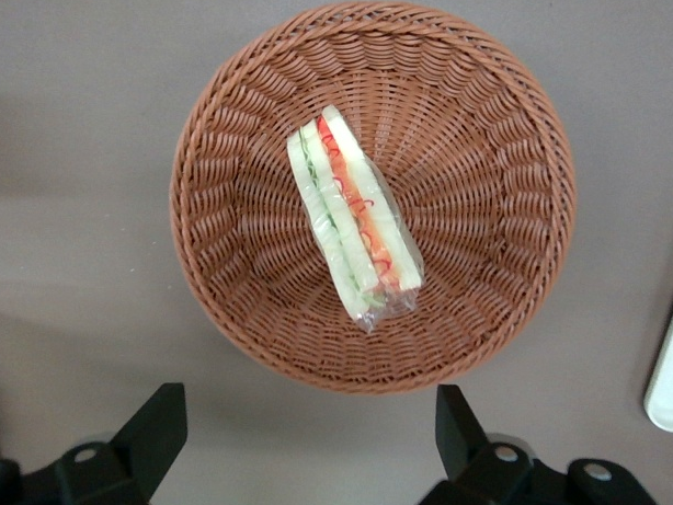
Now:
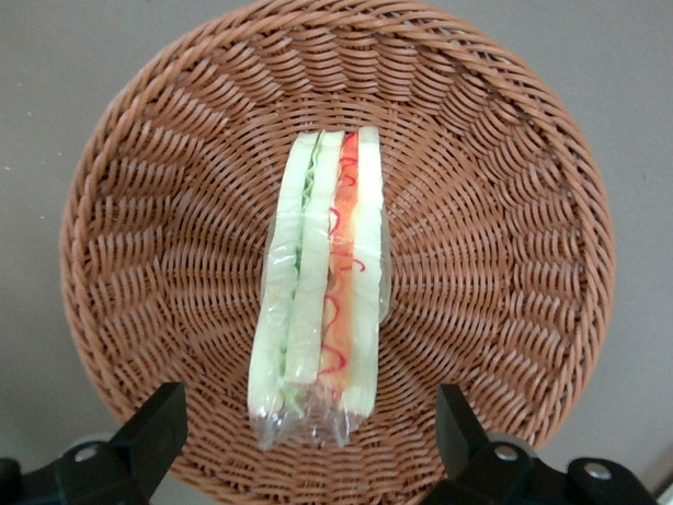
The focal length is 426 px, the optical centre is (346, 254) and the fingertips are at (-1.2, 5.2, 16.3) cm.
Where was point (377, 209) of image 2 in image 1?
[363, 161]
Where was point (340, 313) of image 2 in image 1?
[372, 238]
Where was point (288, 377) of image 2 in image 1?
[362, 289]
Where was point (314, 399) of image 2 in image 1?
[383, 292]
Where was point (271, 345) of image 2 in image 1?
[343, 278]
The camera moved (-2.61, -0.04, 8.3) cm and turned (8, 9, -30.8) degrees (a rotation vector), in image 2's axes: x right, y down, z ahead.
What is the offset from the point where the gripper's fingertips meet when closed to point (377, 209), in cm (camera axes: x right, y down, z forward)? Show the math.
Same point in image 1: (363, 161)
Lens distortion: small
With the camera's turn undone = (363, 161) rotated by (-8, -9, 30.8) degrees = (328, 223)
Disparity in x = 328 - 377 = -49 px
Pixels from centre = 328 - 346 = -18 px
Depth = (focal length · move right - pixels from centre · move ahead) / disparity = (426 · (-2.61) - (-18) · 8.3) / (-49) = (-1111.86 - (-149.4)) / (-49) = -962.46 / (-49) = 19.6 cm
Right of the camera = (x - centre x) · depth / focal length = (377 - 346) · 19.6 / 426 = 1.4 cm
Down from the camera = (y - centre y) · depth / focal length = (209 - 254) · 19.6 / 426 = -2.1 cm
Offset = (right, down, depth) - fingertips = (1.4, -2.1, 19.6) - (-1.2, 5.2, 16.3) = (2.6, -7.3, 3.3) cm
Is that point where the fingertips would close? no
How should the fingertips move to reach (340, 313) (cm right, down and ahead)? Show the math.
Same point in image 1: (372, 238)
Lens distortion: small
With the camera's turn undone = (372, 238) rotated by (-8, -9, 30.8) degrees = (297, 293)
Disparity in x = 297 - 340 = -43 px
Pixels from centre = 297 - 346 = -49 px
Depth = (focal length · move right - pixels from centre · move ahead) / disparity = (426 · (-2.61) - (-49) · 8.3) / (-43) = (-1111.86 - (-406.7)) / (-43) = -705.16 / (-43) = 16.4 cm
Right of the camera = (x - centre x) · depth / focal length = (340 - 346) · 16.4 / 426 = -0.2 cm
Down from the camera = (y - centre y) · depth / focal length = (313 - 254) · 16.4 / 426 = 2.3 cm
Offset = (right, down, depth) - fingertips = (-0.2, 2.3, 16.4) - (-1.2, 5.2, 16.3) = (1.0, -2.9, 0.1) cm
Is that point where the fingertips would close? no
